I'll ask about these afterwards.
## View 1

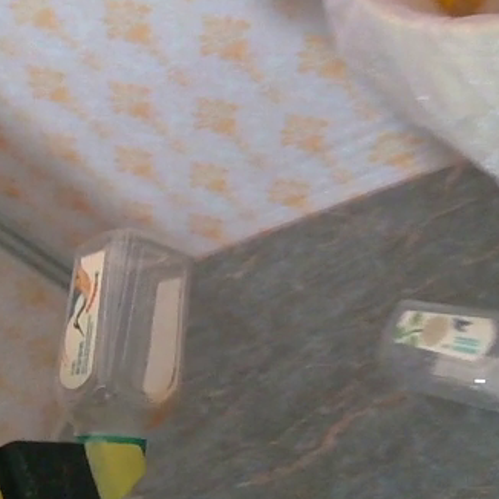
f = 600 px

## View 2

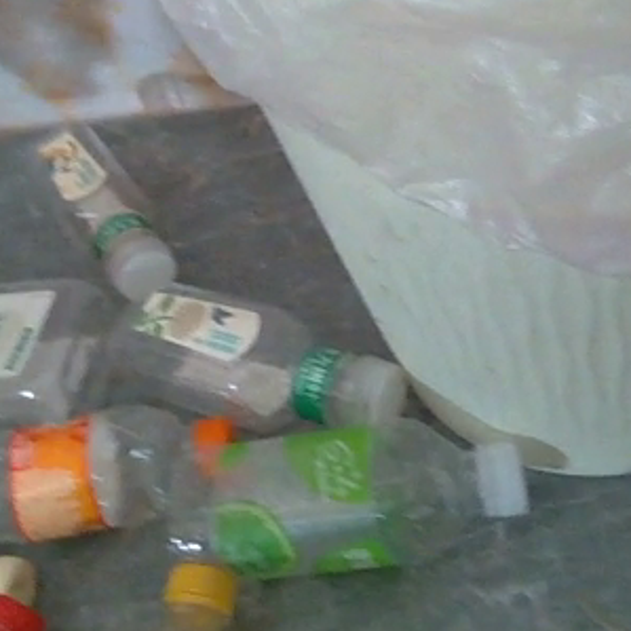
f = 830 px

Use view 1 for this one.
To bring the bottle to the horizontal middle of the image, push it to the left.
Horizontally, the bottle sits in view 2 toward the left.
